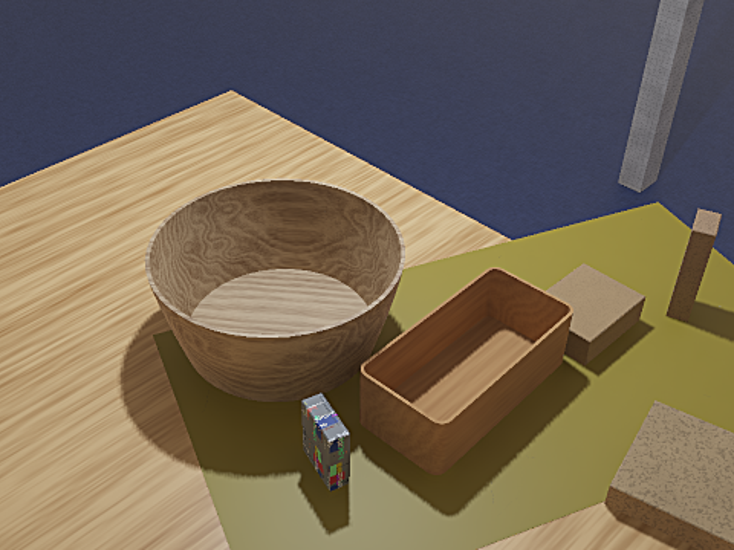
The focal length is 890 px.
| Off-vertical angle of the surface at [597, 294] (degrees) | 90 deg |
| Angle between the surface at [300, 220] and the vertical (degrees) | 13 deg |
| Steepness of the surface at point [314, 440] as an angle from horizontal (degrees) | 90 deg |
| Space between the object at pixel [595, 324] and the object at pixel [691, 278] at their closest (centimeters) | 2.7 centimeters |
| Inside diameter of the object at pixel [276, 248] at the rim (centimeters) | 21.4 centimeters |
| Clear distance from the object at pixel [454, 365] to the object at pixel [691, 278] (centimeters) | 12.2 centimeters |
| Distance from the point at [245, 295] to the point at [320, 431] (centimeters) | 23.1 centimeters |
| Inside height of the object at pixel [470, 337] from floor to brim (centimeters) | 5.7 centimeters |
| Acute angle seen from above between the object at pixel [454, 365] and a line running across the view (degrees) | 48 deg |
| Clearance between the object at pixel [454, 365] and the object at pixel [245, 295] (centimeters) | 1.9 centimeters |
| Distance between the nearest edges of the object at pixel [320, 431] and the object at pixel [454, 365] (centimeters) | 3.7 centimeters |
